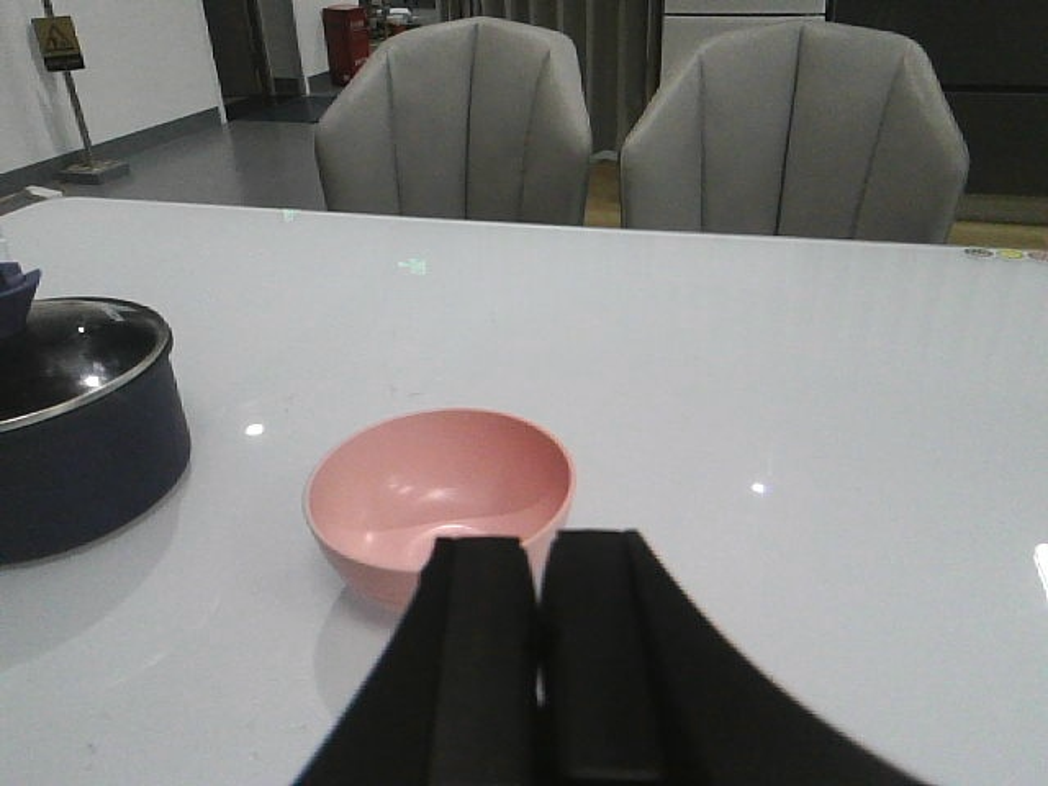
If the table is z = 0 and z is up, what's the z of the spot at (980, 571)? It's 0 mm up.
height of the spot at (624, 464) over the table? Its height is 0 mm.
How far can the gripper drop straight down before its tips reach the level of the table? I'd estimate 213 mm.
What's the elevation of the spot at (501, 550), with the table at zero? Its height is 227 mm.
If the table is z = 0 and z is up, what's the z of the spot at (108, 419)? It's 73 mm up.
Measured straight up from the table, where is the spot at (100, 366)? Its height is 79 mm.
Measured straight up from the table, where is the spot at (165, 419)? Its height is 55 mm.
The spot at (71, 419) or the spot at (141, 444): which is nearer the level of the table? The spot at (141, 444) is lower.
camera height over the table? It's 297 mm up.
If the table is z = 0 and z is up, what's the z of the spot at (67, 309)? Its height is 89 mm.
